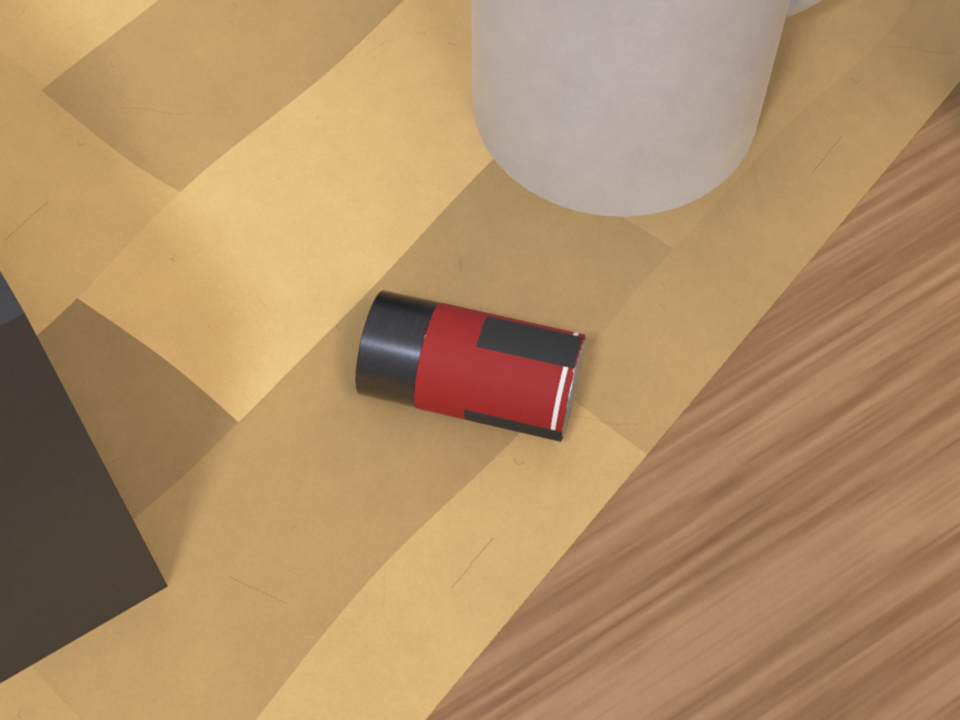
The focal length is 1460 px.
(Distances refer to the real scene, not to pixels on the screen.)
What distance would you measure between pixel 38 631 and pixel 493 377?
0.114 meters

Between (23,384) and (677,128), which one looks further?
(677,128)

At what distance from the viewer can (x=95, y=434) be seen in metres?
0.351

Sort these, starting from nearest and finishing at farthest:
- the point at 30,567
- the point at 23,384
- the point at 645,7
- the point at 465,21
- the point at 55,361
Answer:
the point at 23,384 < the point at 30,567 < the point at 645,7 < the point at 55,361 < the point at 465,21

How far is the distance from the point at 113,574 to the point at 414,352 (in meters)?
0.082

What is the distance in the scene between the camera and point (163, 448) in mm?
349

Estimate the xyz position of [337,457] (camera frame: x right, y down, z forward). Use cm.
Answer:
(-3.4, 2.3, 34.8)

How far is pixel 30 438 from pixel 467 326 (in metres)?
0.113

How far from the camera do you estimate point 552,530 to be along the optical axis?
33.9 cm

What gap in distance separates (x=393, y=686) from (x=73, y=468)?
9.2 centimetres

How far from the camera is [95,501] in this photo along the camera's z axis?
0.284 metres

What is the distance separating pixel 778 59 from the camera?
1.342 feet

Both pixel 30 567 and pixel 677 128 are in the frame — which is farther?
pixel 677 128

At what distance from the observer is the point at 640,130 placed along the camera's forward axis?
351 mm

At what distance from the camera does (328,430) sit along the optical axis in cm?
35.2

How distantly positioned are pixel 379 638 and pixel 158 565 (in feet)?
0.178

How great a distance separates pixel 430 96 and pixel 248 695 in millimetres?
172

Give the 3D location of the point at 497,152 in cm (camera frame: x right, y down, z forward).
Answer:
(0.5, -5.5, 38.7)

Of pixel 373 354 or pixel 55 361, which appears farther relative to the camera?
pixel 55 361

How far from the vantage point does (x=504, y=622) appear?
0.328m

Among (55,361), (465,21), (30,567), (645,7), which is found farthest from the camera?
(465,21)

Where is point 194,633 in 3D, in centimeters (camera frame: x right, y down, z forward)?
(-6.4, 6.1, 32.7)

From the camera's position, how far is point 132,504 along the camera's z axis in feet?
1.123
